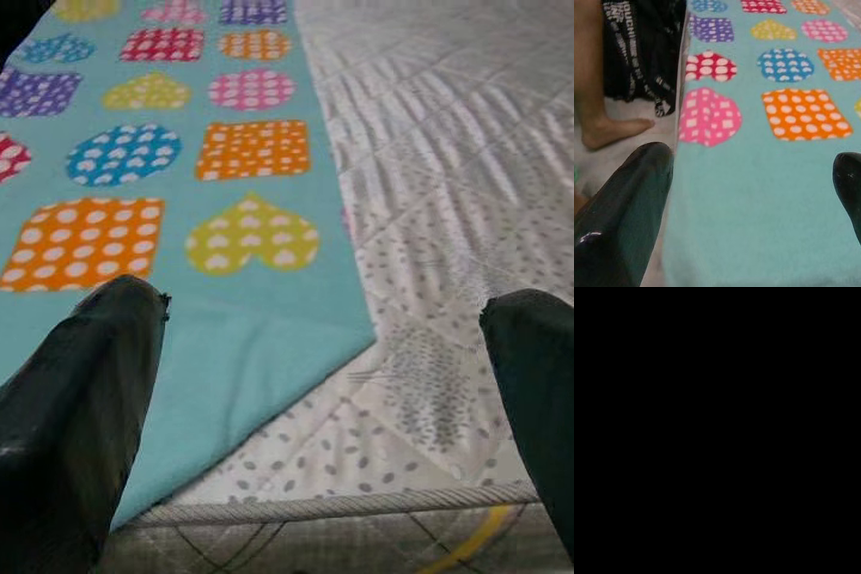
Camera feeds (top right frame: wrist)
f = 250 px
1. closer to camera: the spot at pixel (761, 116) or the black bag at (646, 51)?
spot at pixel (761, 116)
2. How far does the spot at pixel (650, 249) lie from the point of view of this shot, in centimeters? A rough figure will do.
8
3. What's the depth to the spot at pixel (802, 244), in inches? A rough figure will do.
12
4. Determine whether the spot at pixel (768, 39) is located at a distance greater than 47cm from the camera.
Yes.
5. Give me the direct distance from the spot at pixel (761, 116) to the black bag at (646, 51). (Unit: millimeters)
760
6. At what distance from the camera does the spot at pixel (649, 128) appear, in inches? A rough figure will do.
41
